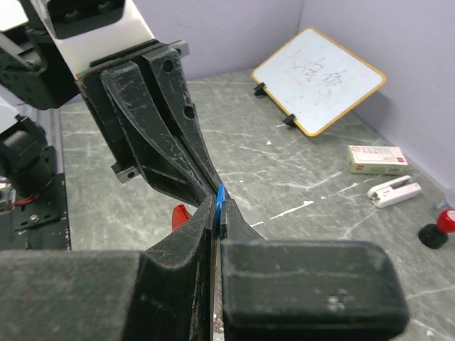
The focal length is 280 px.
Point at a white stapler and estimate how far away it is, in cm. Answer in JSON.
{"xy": [397, 190], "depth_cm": 53.9}
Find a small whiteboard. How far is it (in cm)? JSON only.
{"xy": [316, 79], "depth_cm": 68.9}
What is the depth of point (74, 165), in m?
0.58
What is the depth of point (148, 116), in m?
0.18
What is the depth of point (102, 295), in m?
0.03
